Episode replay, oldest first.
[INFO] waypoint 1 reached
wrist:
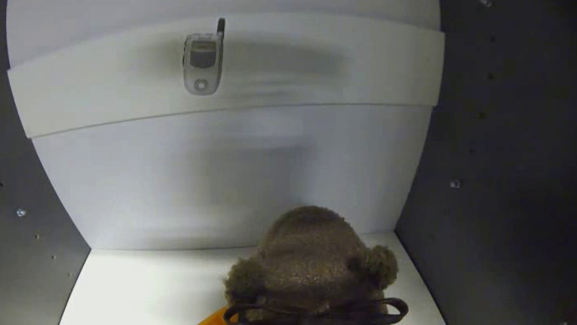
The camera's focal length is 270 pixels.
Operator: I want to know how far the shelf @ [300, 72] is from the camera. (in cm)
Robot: 17.7 cm
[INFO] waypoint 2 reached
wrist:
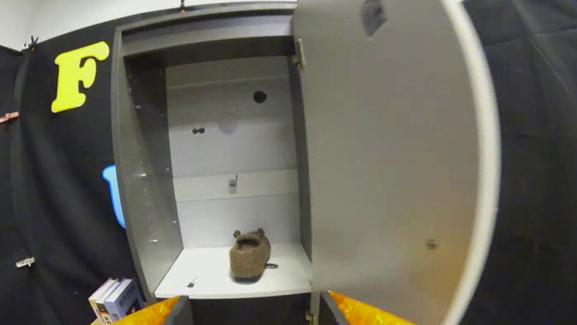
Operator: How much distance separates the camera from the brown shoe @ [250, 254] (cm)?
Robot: 55.1 cm
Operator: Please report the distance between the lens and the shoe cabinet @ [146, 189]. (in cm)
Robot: 53.2 cm
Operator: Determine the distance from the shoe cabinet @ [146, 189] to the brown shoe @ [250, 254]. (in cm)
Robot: 28.0 cm
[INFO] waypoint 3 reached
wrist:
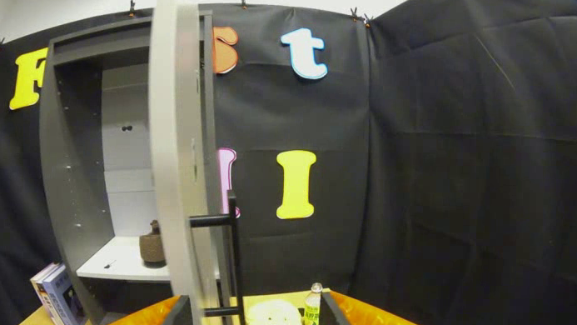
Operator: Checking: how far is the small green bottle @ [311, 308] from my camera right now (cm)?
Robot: 65.7 cm
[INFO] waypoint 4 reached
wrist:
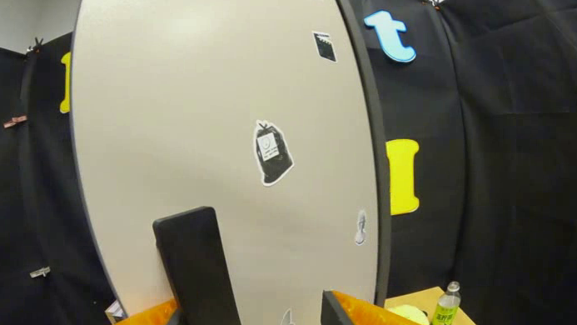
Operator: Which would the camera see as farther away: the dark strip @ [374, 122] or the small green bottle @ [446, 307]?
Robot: The small green bottle
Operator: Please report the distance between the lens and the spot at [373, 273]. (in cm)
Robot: 37.9 cm
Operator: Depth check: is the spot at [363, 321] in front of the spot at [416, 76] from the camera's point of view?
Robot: Yep
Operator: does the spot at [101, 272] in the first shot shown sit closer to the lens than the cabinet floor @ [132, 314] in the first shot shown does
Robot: Nope
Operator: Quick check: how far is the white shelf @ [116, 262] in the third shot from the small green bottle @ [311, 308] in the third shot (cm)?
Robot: 54.4 cm
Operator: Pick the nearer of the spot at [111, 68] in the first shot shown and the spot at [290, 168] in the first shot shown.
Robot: The spot at [111, 68] in the first shot shown
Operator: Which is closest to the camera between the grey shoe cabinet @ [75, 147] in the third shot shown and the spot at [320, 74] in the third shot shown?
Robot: The grey shoe cabinet @ [75, 147] in the third shot shown
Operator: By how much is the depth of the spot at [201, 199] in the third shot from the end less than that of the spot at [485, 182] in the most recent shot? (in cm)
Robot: 14.9 cm
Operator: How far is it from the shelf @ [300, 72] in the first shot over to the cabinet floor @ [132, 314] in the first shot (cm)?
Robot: 26.5 cm
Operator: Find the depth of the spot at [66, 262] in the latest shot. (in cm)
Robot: 76.0 cm
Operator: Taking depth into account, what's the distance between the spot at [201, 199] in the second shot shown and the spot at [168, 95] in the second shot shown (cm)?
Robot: 36.5 cm
